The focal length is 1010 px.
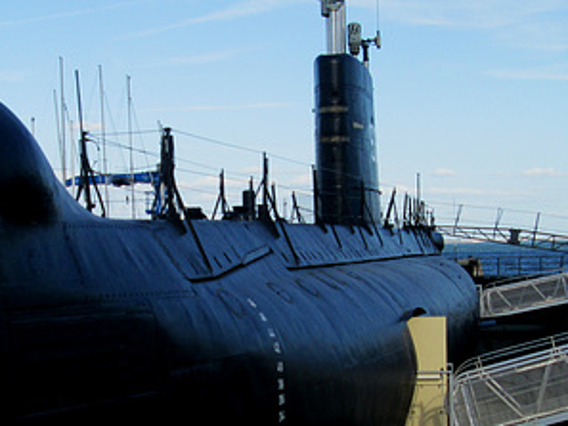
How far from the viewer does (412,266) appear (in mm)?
19619

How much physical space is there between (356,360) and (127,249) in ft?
11.3

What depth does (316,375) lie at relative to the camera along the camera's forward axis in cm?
851

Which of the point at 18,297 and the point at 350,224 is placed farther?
the point at 350,224

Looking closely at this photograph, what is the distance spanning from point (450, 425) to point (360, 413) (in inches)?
106

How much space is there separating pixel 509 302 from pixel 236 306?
859 inches

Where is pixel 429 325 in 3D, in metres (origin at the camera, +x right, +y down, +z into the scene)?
(1.83, 1.42, 12.76)

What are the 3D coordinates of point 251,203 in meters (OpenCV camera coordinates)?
(-0.41, -0.11, 12.82)

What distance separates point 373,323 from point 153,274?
15.1 ft

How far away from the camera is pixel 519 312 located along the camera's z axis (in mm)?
27806

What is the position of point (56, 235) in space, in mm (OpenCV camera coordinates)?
(-1406, 142, 6223)

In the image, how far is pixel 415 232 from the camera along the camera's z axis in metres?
27.3

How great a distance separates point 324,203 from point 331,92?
7.11ft

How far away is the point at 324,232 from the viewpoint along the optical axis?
15591 millimetres

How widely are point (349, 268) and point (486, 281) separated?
23.7 meters

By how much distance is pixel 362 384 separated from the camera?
958 centimetres

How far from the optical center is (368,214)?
2078 centimetres

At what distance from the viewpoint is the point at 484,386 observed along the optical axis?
1281 cm

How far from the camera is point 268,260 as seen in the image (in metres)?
10.8
